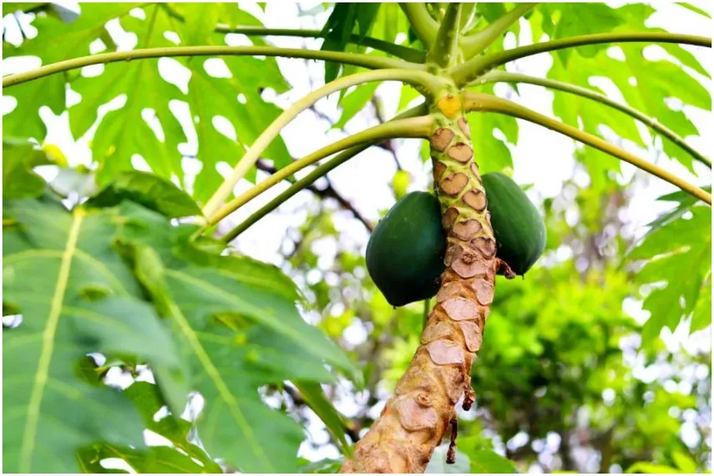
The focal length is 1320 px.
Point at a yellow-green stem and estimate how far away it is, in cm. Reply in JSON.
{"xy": [302, 106], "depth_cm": 190.7}
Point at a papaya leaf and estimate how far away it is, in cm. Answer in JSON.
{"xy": [230, 339], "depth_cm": 141.1}
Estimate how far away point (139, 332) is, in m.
1.355
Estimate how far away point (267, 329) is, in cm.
144.1
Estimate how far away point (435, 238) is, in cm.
206.2
